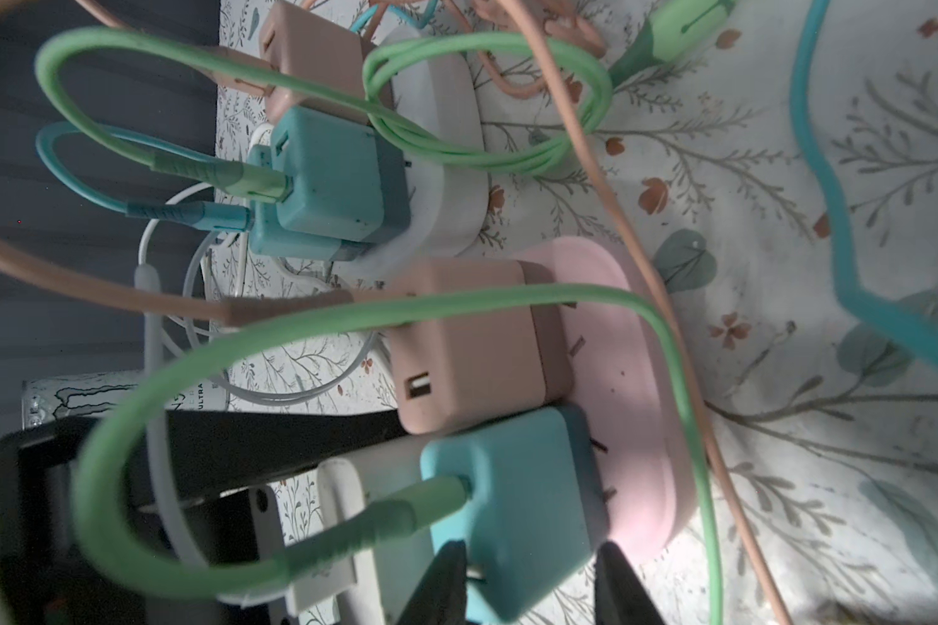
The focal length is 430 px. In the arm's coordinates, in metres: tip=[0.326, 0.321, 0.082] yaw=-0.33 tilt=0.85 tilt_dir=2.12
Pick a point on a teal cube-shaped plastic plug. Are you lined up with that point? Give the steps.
Teal cube-shaped plastic plug: pixel (529, 525)
Where the gripper would land if lowered vertically: (531, 561)
Error right in the picture ≈ -0.002 m
Error up in the picture ≈ 0.007 m
Picture right, in the arm's axes = (cos(yaw), sin(yaw)) = (cos(-0.33), sin(-0.33)) = (0.946, -0.324)
Picture up, in the arm's axes = (-sin(yaw), cos(yaw)) = (0.324, 0.946)
Move = error right × picture right + error up × picture up = -0.002 × (0.946, -0.324) + 0.007 × (0.324, 0.946) = (0.000, 0.007) m
Goal = tip + move = (0.326, 0.321) + (0.000, 0.007) = (0.326, 0.328) m
Distance to move = √(0.000² + 0.007²) = 0.007 m
Lined up (within 0.02 m)? 0.007 < 0.02, so yes
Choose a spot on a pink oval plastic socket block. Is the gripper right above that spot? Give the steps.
Pink oval plastic socket block: pixel (621, 380)
Where the gripper would land if lowered vertically: (531, 561)
Error right in the picture ≈ 0.004 m
Error up in the picture ≈ 0.035 m
Picture right, in the arm's axes = (cos(yaw), sin(yaw)) = (cos(-0.33), sin(-0.33)) = (0.946, -0.324)
Picture up, in the arm's axes = (-sin(yaw), cos(yaw)) = (0.324, 0.946)
Move = error right × picture right + error up × picture up = 0.004 × (0.946, -0.324) + 0.035 × (0.324, 0.946) = (0.015, 0.032) m
Goal = tip + move = (0.326, 0.321) + (0.015, 0.032) = (0.341, 0.353) m
Distance to move = √(0.015² + 0.032²) = 0.035 m
Lined up (within 0.02 m)? 0.035 ≥ 0.02, so no
